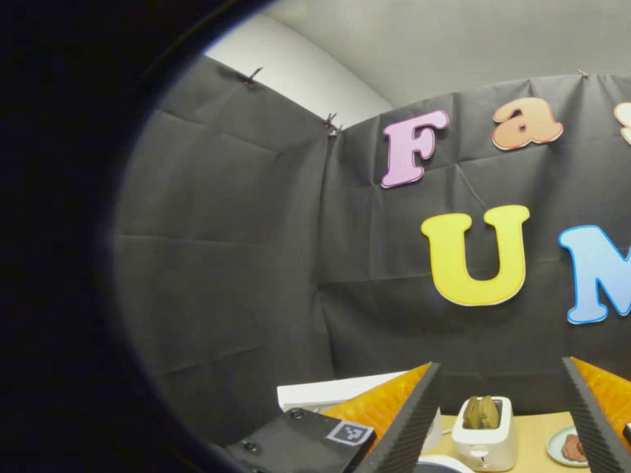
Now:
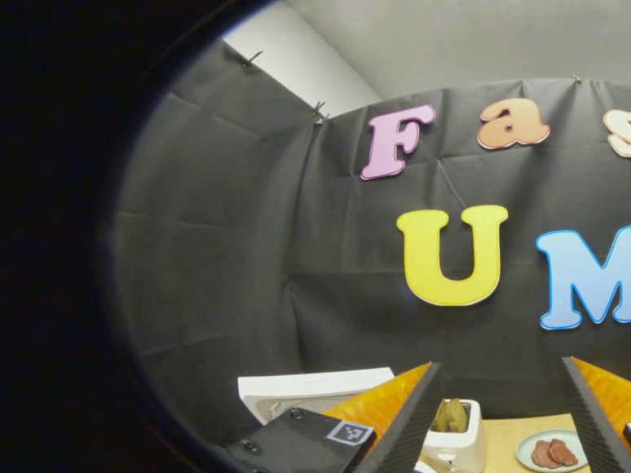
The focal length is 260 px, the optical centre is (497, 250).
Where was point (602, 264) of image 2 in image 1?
[624, 257]
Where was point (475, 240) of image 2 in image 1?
[499, 240]
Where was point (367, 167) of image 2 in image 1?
[386, 175]
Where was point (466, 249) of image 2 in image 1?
[491, 250]
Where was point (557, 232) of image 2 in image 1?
[578, 228]
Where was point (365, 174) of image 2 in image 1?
[385, 183]
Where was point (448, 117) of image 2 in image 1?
[462, 120]
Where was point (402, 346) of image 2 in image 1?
[433, 347]
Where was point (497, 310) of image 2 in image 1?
[525, 307]
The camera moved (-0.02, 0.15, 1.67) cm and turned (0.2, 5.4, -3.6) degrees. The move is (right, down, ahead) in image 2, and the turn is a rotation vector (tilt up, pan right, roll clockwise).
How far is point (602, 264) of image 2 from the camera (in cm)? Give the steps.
Same point in image 1: (624, 257)
Lens distortion: too large to triangulate
Depth by eye ≈ 70.4 cm
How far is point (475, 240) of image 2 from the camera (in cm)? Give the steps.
Same point in image 1: (499, 240)
Lens distortion: small
Corrected for the turn = (499, 240) rotated by (-0.2, -5.4, 3.6) degrees = (475, 240)
Disparity in x = 475 - 475 = 0 px, too small to triangulate
Depth by eye ≈ 78.8 cm
